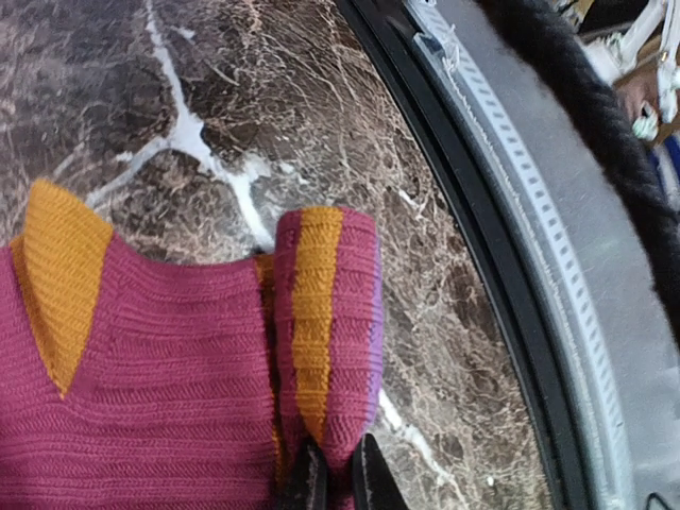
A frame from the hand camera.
farther target (point column 487, row 420, point column 481, row 129) - Point column 481, row 129
range to point column 593, row 379 - 7.6 in
nearest pick (point column 398, row 330, point column 49, row 350) - Point column 49, row 350
depth at point column 319, row 88 - 6.1 in
camera range to point column 53, row 300 - 2.4 in
measured distance point column 487, row 420 to point column 49, row 350 - 6.3 in
